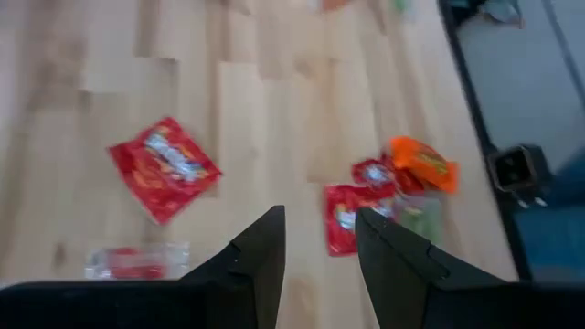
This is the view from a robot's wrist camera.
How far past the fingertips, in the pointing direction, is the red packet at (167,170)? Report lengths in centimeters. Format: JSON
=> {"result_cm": 15.9}
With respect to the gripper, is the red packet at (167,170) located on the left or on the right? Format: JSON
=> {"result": "left"}
